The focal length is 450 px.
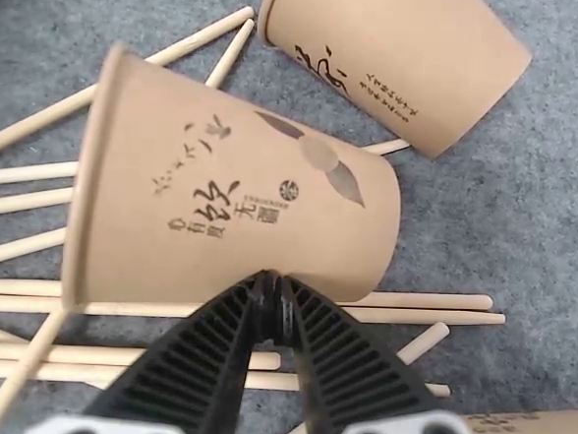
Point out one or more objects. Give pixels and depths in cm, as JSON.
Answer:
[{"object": "printed cup", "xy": [231, 206], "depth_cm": 10.8}]

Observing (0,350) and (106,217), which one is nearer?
(106,217)

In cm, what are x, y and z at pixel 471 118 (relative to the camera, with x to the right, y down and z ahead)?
(6.4, -3.4, 15.5)

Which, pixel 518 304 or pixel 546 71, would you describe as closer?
pixel 518 304

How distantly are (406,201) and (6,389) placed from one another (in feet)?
0.511

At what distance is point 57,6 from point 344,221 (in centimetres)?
17.1

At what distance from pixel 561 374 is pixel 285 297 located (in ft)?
0.419

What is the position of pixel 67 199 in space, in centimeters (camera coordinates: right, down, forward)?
(-8.4, -0.7, 17.0)

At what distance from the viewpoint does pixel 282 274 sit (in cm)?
12.5

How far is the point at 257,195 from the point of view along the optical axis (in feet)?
0.364

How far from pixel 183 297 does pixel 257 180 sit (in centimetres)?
3.8

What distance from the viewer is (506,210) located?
0.191 m

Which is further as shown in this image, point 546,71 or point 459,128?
point 546,71

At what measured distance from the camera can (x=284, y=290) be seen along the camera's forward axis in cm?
11.6

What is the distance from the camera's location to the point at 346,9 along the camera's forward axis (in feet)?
0.497

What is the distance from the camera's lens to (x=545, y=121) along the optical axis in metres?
0.207

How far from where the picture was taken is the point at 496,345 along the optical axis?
0.568 feet

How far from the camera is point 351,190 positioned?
12.4 cm
